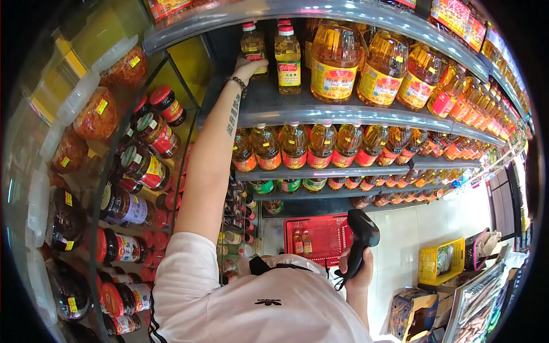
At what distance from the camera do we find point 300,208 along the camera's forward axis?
66.25 inches

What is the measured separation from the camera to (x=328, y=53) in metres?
0.282

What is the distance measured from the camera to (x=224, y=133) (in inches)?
12.92

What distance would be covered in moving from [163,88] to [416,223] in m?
2.369

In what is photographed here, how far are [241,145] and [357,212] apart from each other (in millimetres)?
468

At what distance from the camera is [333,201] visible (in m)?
1.606

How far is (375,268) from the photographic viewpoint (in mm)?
1390

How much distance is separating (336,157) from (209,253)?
25.50 inches

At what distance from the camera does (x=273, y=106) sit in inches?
19.47

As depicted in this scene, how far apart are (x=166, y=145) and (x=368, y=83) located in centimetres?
51.7

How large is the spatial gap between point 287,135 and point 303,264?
0.452m

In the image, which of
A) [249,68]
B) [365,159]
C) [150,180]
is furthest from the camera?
[365,159]

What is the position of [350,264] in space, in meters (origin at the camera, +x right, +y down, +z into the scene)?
(0.185, 0.202, 0.346)

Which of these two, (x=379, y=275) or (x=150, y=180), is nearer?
(x=150, y=180)

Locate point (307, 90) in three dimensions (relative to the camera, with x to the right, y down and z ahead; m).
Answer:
(0.100, -0.249, 0.443)

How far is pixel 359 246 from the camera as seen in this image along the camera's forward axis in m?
0.341

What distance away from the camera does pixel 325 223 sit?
1320 millimetres

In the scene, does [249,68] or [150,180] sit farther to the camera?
[249,68]

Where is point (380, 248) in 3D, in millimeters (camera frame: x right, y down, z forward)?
(1107, 721, 1443)

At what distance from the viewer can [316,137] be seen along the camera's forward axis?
593 mm

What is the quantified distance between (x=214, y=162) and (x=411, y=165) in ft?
3.032

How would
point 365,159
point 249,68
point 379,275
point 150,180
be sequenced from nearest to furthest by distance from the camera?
1. point 150,180
2. point 249,68
3. point 365,159
4. point 379,275
